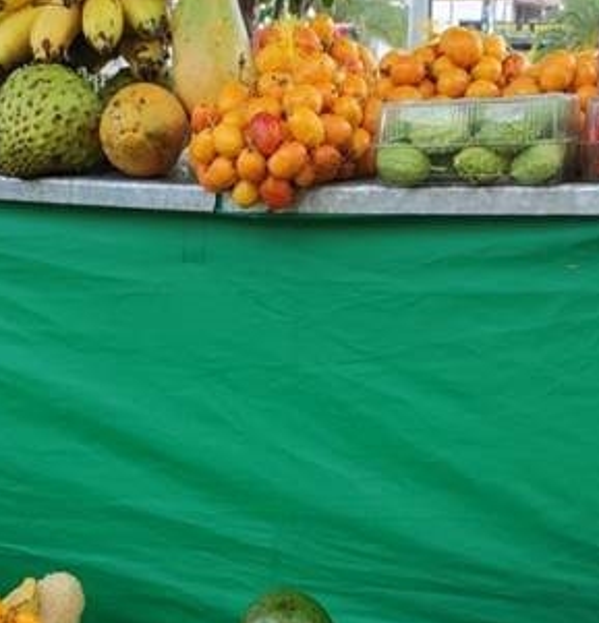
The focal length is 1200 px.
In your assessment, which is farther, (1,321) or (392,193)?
(1,321)

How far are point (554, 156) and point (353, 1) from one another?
5.12m

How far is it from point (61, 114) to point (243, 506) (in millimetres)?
988

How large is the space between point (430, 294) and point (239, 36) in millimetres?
759

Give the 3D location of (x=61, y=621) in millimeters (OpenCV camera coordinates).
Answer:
(-537, 701, 2658)

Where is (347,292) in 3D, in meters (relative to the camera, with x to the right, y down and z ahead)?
(0.10, -0.04, 2.58)

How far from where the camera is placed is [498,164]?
234 cm

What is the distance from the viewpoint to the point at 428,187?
242 centimetres

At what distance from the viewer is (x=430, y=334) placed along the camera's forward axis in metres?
2.52

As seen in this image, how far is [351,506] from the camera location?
2634 millimetres

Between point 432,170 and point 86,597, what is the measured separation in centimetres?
137

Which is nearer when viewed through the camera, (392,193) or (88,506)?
(392,193)

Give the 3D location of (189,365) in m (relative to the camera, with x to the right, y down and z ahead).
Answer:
(-0.26, 0.13, 2.77)

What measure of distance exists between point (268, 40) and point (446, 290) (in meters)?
0.70

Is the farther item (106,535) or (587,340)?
(106,535)

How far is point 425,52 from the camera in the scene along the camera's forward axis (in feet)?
8.80

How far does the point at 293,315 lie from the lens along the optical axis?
264 centimetres

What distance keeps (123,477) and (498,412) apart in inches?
37.1

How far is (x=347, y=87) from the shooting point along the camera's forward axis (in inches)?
99.6

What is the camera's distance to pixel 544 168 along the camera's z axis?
7.55 feet

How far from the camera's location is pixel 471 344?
2489 millimetres
